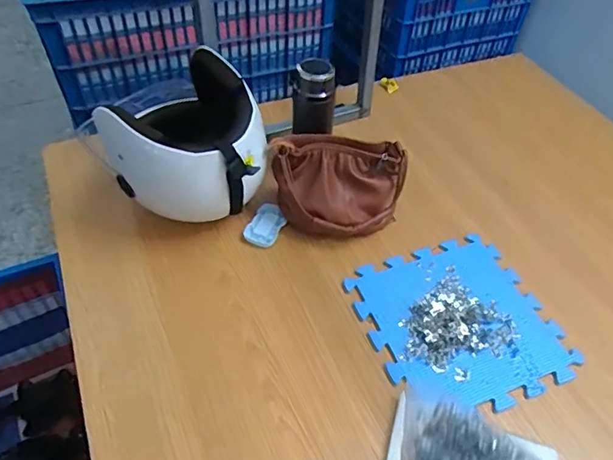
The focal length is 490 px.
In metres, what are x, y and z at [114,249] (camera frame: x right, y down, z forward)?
(-0.294, 0.030, 0.773)

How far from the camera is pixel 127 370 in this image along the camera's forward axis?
2.182 ft

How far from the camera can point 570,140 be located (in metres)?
1.024

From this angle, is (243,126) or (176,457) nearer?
(176,457)

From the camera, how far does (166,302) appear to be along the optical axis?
73.7 centimetres

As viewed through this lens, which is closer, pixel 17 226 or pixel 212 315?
pixel 212 315

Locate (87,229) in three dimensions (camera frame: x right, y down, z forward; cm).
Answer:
(-33.6, -0.1, 77.8)

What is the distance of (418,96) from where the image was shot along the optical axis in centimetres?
113.4

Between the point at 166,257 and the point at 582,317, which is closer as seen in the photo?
the point at 166,257

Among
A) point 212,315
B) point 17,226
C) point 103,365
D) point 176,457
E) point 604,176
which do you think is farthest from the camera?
point 17,226

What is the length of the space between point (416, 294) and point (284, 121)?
1.475ft

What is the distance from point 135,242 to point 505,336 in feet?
1.937

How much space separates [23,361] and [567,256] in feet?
4.310

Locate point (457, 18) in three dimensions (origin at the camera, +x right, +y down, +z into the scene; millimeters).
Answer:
(493, -692, 1556)

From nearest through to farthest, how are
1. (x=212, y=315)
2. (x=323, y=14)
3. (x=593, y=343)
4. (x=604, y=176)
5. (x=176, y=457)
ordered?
(x=176, y=457) < (x=212, y=315) < (x=593, y=343) < (x=604, y=176) < (x=323, y=14)

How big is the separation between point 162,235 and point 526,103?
85.0 cm

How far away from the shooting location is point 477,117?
3.624ft

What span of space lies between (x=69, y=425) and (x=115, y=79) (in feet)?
2.959

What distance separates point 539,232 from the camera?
93.6 centimetres

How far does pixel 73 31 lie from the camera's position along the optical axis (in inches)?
48.29

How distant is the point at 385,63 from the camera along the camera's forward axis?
160.2 cm

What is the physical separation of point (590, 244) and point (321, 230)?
54.0 cm

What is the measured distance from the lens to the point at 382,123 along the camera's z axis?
1050mm
